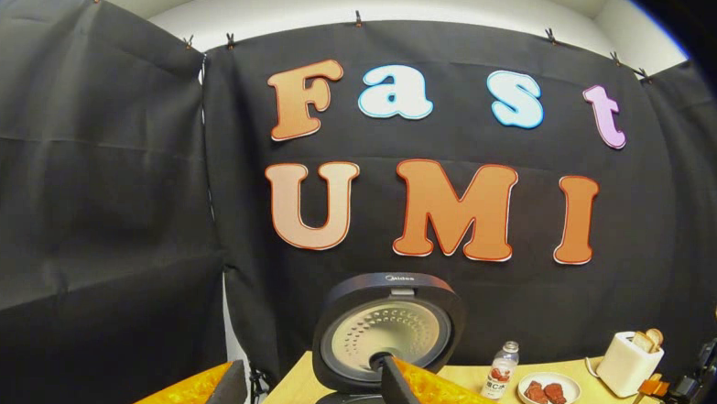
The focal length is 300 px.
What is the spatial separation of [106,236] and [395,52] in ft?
3.512

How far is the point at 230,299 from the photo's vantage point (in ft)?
3.217

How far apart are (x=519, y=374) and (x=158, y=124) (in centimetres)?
143.1

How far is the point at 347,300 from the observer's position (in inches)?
13.87

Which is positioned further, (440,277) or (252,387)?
(252,387)

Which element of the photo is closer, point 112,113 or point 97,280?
point 97,280

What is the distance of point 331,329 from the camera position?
366mm

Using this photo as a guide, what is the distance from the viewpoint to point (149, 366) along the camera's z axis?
0.541m

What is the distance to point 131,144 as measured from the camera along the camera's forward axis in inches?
24.68

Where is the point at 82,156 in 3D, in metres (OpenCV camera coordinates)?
(-0.642, -0.160, 0.461)

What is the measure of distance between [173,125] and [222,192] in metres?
0.331

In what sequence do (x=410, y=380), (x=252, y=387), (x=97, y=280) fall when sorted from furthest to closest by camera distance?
(x=252, y=387) > (x=97, y=280) > (x=410, y=380)

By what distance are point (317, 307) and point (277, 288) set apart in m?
0.183

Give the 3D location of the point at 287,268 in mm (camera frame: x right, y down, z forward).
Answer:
(-241, 257, 945)

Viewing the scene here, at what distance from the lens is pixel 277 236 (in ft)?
3.129

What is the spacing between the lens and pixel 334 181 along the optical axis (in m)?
0.896

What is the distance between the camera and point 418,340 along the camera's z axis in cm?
39.8

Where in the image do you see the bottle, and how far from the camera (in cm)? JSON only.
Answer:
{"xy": [501, 371], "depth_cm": 52.0}
